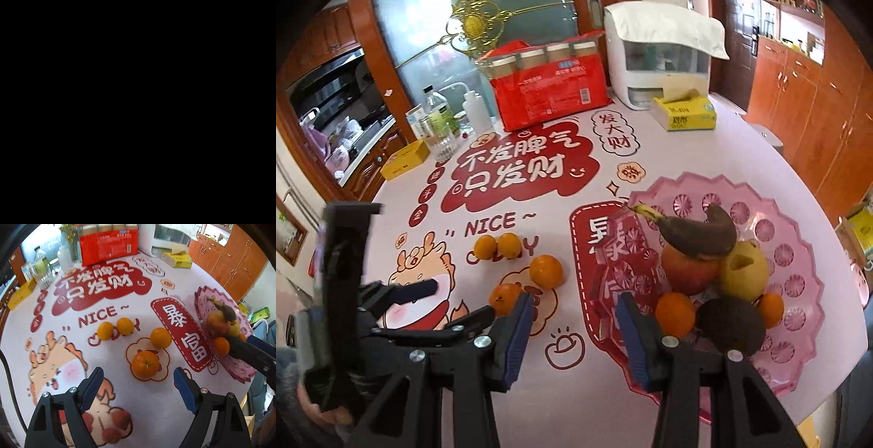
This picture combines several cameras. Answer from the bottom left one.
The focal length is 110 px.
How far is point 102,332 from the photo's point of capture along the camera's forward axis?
0.18 metres

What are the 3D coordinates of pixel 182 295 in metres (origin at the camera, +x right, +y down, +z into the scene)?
(0.141, -0.143, 0.291)

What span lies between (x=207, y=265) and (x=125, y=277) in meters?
1.93

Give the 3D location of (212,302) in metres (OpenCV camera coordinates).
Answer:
(0.226, -0.114, 0.244)

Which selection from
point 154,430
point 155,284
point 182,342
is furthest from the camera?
point 155,284

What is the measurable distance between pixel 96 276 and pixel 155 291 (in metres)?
0.21

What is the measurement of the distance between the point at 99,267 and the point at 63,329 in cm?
29.7

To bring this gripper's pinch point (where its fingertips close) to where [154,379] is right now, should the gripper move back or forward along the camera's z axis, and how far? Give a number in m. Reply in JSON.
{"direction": "forward", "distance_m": 0.049}

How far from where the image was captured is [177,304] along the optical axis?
0.880ft

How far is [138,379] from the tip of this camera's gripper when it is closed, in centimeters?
5.7

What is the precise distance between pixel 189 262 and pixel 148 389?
0.57 metres

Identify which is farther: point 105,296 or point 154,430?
point 105,296

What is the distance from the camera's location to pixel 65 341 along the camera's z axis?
0.19 m

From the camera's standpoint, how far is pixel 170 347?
0.692 feet

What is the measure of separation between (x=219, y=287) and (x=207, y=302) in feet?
1.15

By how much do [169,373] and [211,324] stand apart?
0.494 feet

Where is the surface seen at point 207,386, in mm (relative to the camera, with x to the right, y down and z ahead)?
(154, 101, 179)

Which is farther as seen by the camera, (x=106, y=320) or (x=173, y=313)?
(x=173, y=313)

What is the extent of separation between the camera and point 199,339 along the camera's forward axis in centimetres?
22.8

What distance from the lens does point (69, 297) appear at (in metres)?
0.25

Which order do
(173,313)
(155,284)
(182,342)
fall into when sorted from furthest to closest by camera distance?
(155,284), (173,313), (182,342)

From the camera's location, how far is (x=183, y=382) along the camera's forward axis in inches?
3.36

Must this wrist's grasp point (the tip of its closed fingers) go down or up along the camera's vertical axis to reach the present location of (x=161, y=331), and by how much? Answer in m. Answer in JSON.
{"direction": "up", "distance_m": 0.051}

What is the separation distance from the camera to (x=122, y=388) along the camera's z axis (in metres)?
0.17

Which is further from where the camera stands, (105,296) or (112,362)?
(105,296)

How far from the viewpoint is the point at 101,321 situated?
220 millimetres

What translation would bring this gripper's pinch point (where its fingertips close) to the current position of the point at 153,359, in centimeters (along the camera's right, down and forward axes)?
(2.5, -0.6, 2.8)
